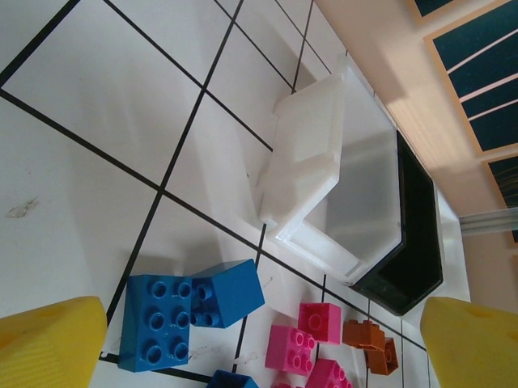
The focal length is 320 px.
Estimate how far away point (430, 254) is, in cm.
39.0
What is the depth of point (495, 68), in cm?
51.4
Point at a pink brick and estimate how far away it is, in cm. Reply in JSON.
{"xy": [290, 345], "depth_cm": 24.2}
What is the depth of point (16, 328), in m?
0.07
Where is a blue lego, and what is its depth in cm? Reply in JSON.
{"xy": [157, 306], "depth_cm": 17.1}
